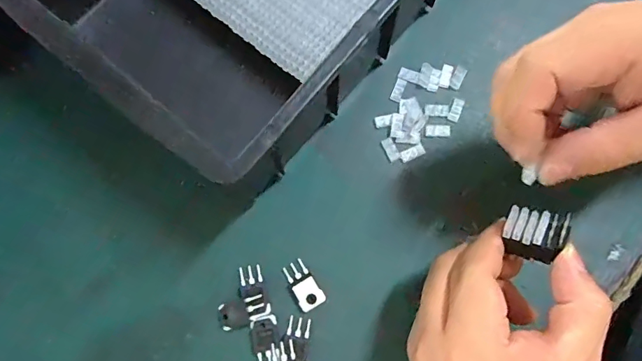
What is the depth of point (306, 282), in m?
0.288
